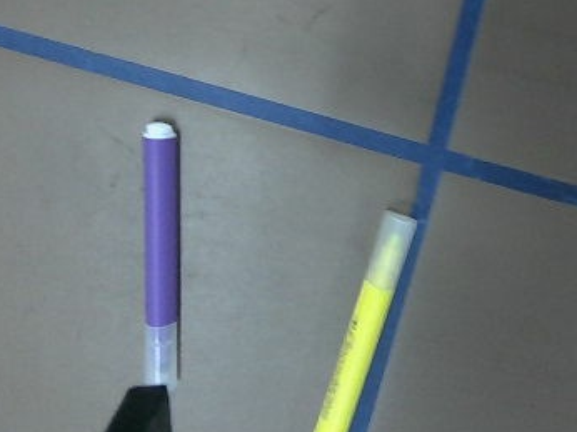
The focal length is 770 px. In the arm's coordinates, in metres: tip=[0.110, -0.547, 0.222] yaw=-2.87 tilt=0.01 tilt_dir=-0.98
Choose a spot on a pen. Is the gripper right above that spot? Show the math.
Pen: pixel (397, 227)
Spot straight below the gripper: (372, 193)
Error right in the picture ≈ 0.011 m
Error up in the picture ≈ -0.016 m
Picture right, in the arm's axes = (cos(yaw), sin(yaw)) = (cos(-2.87), sin(-2.87)) = (-0.963, -0.268)
Picture up, in the arm's axes = (-sin(yaw), cos(yaw)) = (0.268, -0.963)
Move = error right × picture right + error up × picture up = 0.011 × (-0.963, -0.268) + (-0.016) × (0.268, -0.963) = (-0.015, 0.012) m
New position = tip + move = (0.110, -0.547) + (-0.015, 0.012) = (0.095, -0.535) m
Distance to move = √((-0.015)² + 0.012²) = 0.019 m
Lined up (within 0.02 m)? 0.019 < 0.02, so yes
